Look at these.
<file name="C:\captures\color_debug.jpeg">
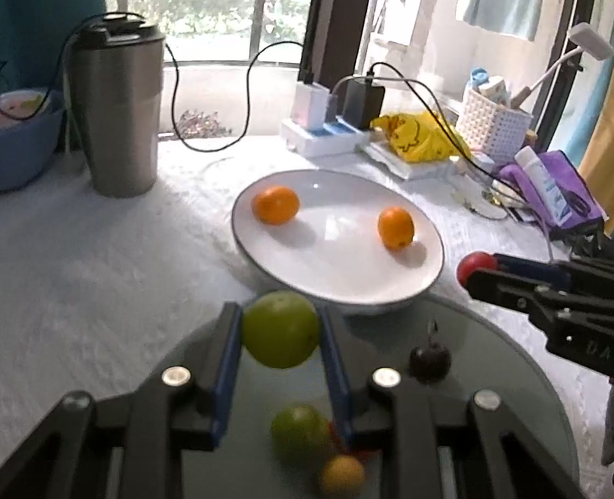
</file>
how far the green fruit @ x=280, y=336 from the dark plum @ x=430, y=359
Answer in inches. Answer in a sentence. A string stretched from the green fruit @ x=280, y=336 to the dark plum @ x=430, y=359 would measure 5.0 in.
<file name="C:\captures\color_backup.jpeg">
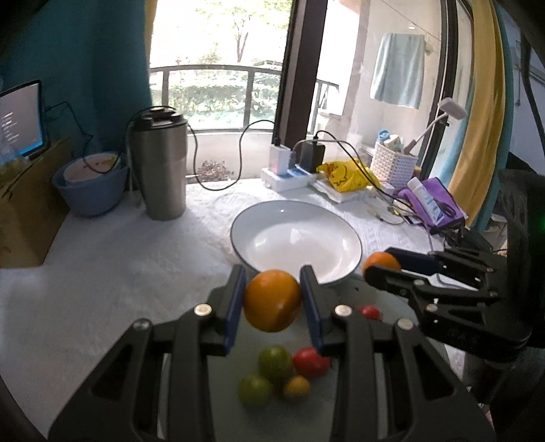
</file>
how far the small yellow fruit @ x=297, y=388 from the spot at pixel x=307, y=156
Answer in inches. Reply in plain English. Straight-line distance, the small yellow fruit @ x=297, y=388 to the spot at pixel x=307, y=156: 17.2 in.
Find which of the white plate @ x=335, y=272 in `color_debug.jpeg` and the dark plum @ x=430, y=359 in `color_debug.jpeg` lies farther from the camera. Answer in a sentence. Of the white plate @ x=335, y=272 in `color_debug.jpeg` and the dark plum @ x=430, y=359 in `color_debug.jpeg`, the one sitting further away is the white plate.
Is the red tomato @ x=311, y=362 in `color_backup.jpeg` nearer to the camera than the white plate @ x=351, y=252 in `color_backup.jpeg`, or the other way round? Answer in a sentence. Looking at the white plate @ x=351, y=252 in `color_backup.jpeg` and the red tomato @ x=311, y=362 in `color_backup.jpeg`, the camera sits closer to the red tomato.
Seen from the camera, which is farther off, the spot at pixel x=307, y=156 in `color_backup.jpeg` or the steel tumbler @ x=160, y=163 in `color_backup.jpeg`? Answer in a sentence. Between the spot at pixel x=307, y=156 in `color_backup.jpeg` and the steel tumbler @ x=160, y=163 in `color_backup.jpeg`, the more distant from the lens is the spot at pixel x=307, y=156 in `color_backup.jpeg`.
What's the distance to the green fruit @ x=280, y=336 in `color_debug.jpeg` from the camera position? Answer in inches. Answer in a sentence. Along the camera's viewing axis, the green fruit @ x=280, y=336 in `color_debug.jpeg` is 4.4 in out.
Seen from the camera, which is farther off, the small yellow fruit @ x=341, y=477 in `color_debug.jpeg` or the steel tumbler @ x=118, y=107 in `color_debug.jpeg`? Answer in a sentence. Between the small yellow fruit @ x=341, y=477 in `color_debug.jpeg` and the steel tumbler @ x=118, y=107 in `color_debug.jpeg`, the one lying at greater depth is the steel tumbler.
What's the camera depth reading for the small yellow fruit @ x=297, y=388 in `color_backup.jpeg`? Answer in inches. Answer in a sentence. The distance from the camera to the small yellow fruit @ x=297, y=388 in `color_backup.jpeg` is 4.9 in.
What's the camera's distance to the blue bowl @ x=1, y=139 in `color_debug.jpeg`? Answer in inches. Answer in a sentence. The camera sees the blue bowl @ x=1, y=139 in `color_debug.jpeg` at a depth of 7.8 in.
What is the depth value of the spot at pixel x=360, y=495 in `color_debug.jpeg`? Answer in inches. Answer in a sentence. The spot at pixel x=360, y=495 in `color_debug.jpeg` lies at roughly 5.7 in from the camera.
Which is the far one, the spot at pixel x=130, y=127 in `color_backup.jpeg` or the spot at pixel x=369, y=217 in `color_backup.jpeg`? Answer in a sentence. Ranking the spot at pixel x=130, y=127 in `color_backup.jpeg` and the spot at pixel x=369, y=217 in `color_backup.jpeg` by depth, the farther comes out as the spot at pixel x=369, y=217 in `color_backup.jpeg`.
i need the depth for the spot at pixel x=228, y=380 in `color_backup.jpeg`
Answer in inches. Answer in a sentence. Seen from the camera, the spot at pixel x=228, y=380 in `color_backup.jpeg` lies at a depth of 5.5 in.
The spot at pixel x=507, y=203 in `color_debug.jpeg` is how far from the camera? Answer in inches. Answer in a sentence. Seen from the camera, the spot at pixel x=507, y=203 in `color_debug.jpeg` lies at a depth of 15.9 in.
